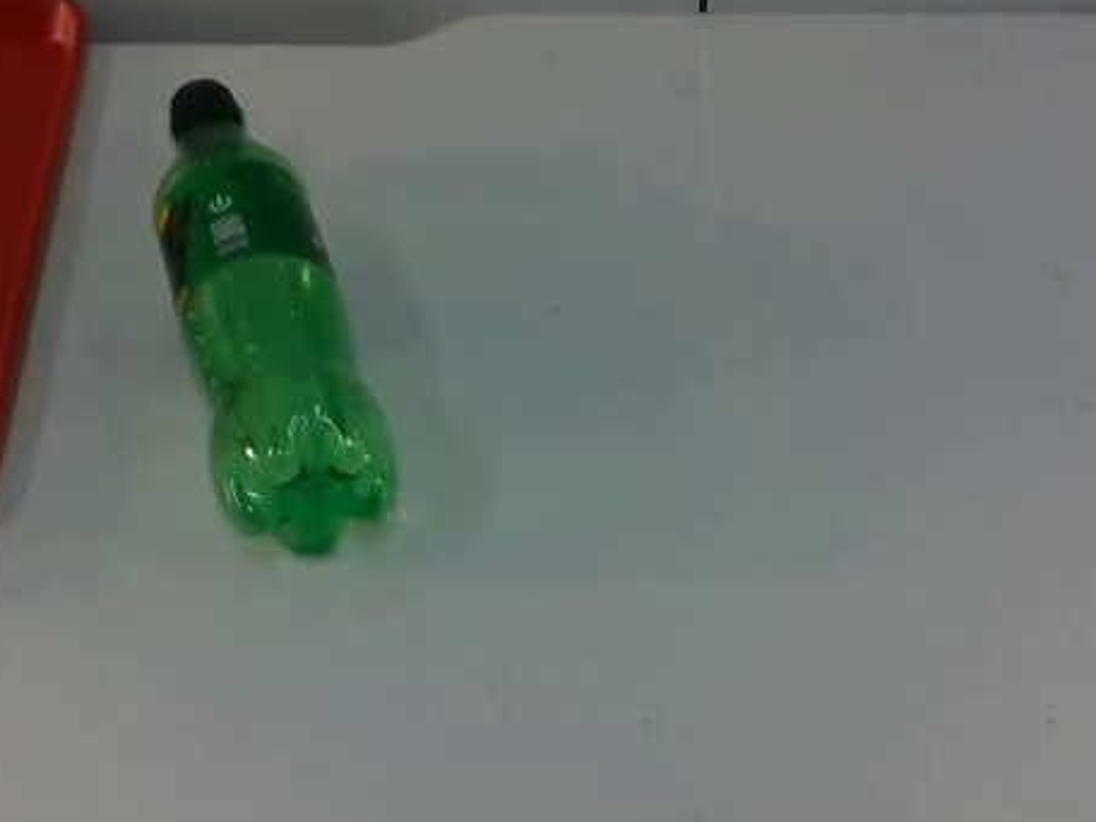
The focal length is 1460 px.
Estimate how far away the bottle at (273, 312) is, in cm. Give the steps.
Real size ≈ 5.6 cm
Endpoints: (185, 335), (339, 296)
Apparent size = √((339 - 185)² + (335 - 296)²) = 159 px
Depth = focal length · real size / apparent size = 1460 · 5.6 / 159 = 51.4 cm
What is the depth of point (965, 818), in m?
0.44
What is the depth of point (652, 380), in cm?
55.8
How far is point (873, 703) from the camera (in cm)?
46.3
